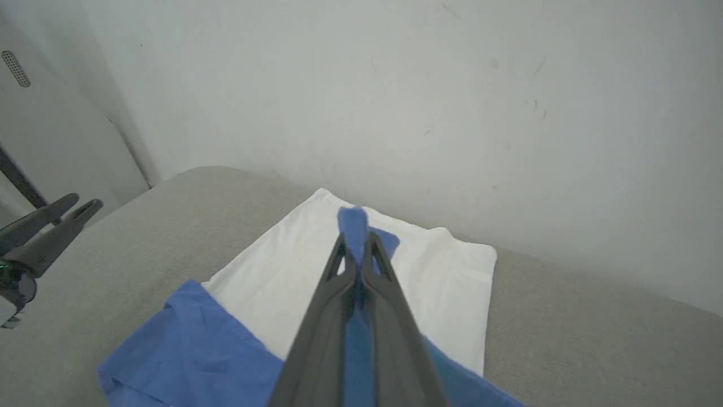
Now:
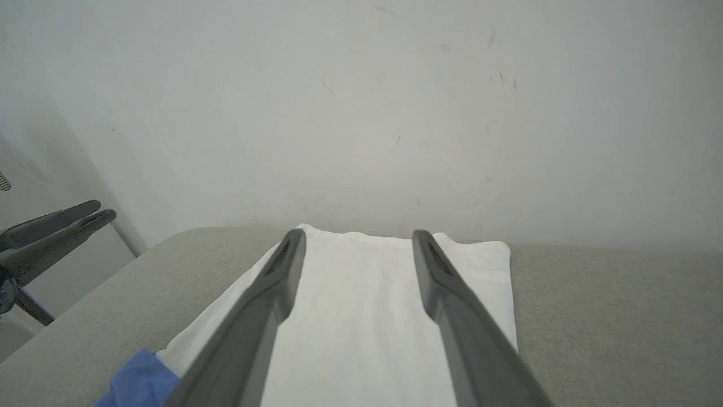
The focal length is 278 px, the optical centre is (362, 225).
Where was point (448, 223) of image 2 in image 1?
[449, 214]
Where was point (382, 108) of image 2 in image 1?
[420, 100]
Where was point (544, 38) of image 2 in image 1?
[583, 80]
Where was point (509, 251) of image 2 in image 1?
[496, 256]
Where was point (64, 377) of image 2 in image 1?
[113, 289]
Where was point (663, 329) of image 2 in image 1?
[590, 344]
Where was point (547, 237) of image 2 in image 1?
[528, 246]
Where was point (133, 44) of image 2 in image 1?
out of view
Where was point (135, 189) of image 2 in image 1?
[154, 110]
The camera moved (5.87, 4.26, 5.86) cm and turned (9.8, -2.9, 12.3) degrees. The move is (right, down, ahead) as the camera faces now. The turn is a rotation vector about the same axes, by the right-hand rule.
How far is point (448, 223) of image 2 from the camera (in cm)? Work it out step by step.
Same point in image 1: (449, 214)
Lens distortion: small
Without the rotation = (449, 214) rotated by (-9.8, 2.9, -12.3) degrees = (466, 241)
Parallax in x = 466 − 448 = 18 px
Pixels from centre = 466 − 362 = 104 px
Depth = (focal length × move right − pixels from centre × move ahead) ÷ parallax = (278 × 5.87 − 104 × 5.86) ÷ 18 = (1631.86 − 609.44) ÷ 18 = 1022.42 ÷ 18 = 56.8 cm
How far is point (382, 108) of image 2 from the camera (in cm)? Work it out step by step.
Same point in image 1: (420, 100)
Lens distortion: small
Without the rotation = (420, 100) rotated by (-9.8, 2.9, -12.3) degrees = (409, 142)
Parallax in y = 142 − 108 = 34 px
Pixels from centre = 142 − 225 = -83 px
Depth = (focal length × move down − pixels from centre × move ahead) ÷ parallax = (278 × 4.26 − (-83) × 5.86) ÷ 34 = (1184.28 − (-486.38)) ÷ 34 = 1670.66 ÷ 34 = 49.1 cm
